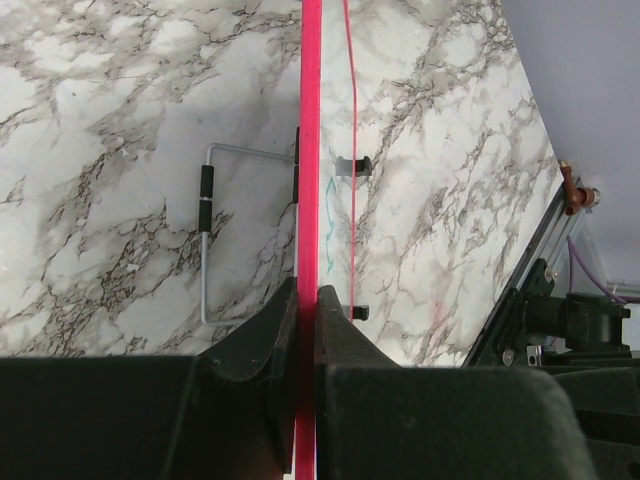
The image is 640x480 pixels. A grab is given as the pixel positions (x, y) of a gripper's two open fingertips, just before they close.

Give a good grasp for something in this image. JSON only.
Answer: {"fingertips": [[353, 153], [360, 184]]}

